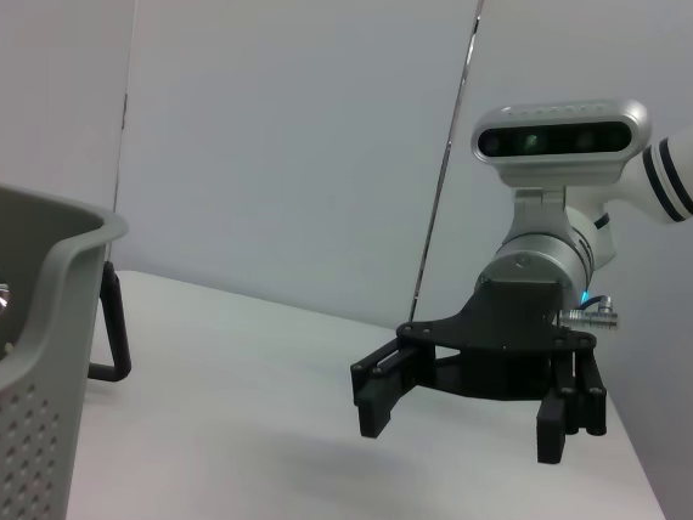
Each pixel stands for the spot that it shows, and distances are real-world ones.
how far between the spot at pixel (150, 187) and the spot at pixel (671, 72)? 59.8 cm
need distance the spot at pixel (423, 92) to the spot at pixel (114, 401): 47.3 cm
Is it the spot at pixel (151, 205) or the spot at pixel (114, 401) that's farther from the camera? the spot at pixel (151, 205)
